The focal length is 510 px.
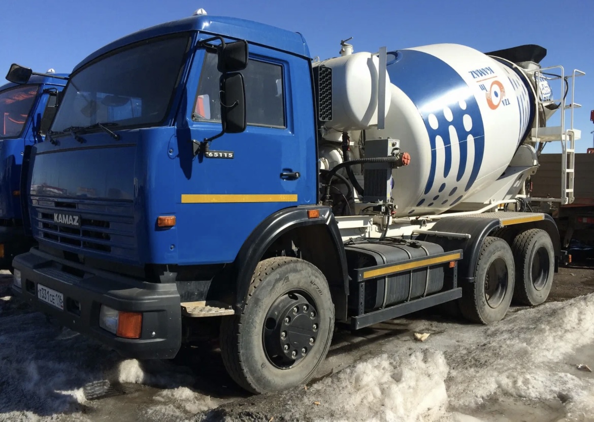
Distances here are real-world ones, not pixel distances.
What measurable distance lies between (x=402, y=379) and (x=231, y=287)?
1.42 m

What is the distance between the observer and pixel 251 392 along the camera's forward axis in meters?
3.77

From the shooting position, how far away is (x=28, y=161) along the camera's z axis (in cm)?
601

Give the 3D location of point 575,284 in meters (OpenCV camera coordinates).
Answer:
(4.75, 1.26, 8.66)

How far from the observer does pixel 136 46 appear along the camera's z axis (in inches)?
149

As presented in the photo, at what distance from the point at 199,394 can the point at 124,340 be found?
96 centimetres

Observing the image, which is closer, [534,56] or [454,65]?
[454,65]

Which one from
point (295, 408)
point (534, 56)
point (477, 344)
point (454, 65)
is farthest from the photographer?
point (534, 56)

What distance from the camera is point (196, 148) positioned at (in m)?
3.31

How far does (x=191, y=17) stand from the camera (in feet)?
11.7

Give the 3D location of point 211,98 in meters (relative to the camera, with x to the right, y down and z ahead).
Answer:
(-0.59, -0.77, 3.47)

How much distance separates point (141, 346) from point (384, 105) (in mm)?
3185

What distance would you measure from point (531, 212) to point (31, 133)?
22.0 ft

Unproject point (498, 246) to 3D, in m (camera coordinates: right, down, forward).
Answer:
(2.40, 0.42, 6.05)

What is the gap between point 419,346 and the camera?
5.10 meters

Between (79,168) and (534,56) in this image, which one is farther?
(534,56)

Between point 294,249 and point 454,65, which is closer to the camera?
point 294,249

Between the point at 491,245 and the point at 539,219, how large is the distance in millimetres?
1445

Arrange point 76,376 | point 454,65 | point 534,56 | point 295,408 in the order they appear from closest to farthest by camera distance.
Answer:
point 295,408
point 76,376
point 454,65
point 534,56

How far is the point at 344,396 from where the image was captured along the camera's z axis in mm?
3496

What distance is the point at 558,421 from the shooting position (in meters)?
3.52

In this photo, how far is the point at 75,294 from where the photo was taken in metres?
3.46

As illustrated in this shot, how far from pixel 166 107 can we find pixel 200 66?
0.37 m
